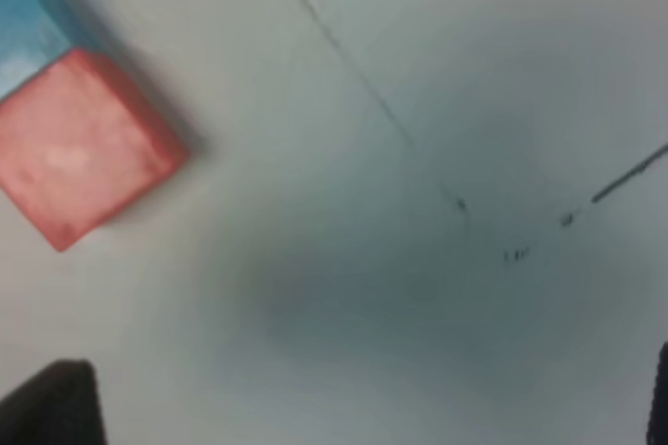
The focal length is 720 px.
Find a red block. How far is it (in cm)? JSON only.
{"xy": [76, 145], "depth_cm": 19.6}
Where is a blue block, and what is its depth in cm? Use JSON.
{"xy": [18, 26], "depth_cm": 19.0}
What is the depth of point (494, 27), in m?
0.25
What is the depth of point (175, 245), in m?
0.24
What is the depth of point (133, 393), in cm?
23.9
